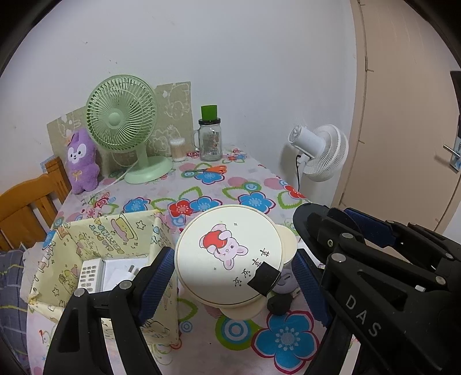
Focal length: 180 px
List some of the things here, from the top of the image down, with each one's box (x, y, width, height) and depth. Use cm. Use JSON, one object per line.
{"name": "green desk fan", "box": [86, 75, 87, 109], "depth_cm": 31.9}
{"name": "glass jar", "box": [193, 118, 29, 44], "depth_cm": 55.2}
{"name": "white fan", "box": [288, 124, 60, 58], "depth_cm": 67.9}
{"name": "cotton swab container", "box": [169, 138, 18, 24], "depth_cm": 56.8}
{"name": "orange scissors", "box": [186, 165, 41, 9], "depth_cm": 53.1}
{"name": "white power strip", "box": [78, 258, 27, 35], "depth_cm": 19.6}

